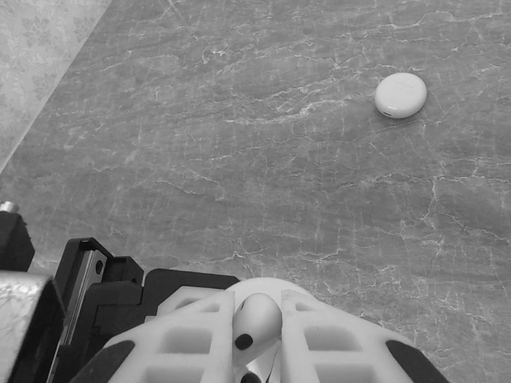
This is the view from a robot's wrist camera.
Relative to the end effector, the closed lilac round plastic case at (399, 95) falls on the right.
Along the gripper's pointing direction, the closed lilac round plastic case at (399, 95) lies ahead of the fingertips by 25.3 cm.
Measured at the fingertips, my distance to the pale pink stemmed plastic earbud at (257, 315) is 1.2 cm.
